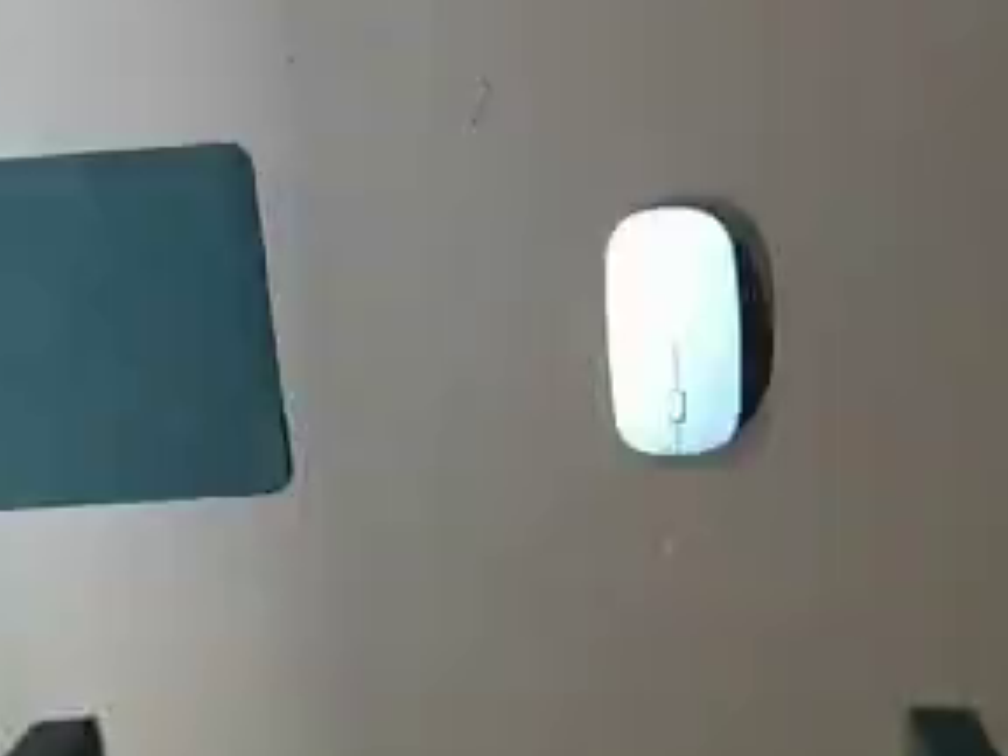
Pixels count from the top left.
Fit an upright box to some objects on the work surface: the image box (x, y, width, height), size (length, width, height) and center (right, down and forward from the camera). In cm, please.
- white computer mouse: [606, 206, 143, 252]; [10.6, 5.8, 1.7]; [7.6, -2.0, 59.9] cm

